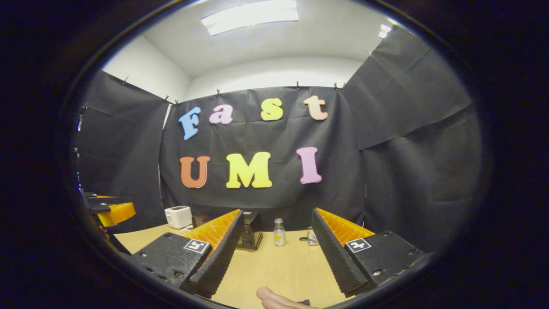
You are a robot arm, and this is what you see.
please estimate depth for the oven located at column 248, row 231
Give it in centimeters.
54.3 cm
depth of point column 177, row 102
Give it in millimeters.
1189 mm
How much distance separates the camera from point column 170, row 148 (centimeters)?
106.9 cm
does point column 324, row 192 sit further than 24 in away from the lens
yep
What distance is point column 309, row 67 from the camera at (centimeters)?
179.3 cm
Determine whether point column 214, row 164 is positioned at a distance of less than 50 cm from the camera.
nope
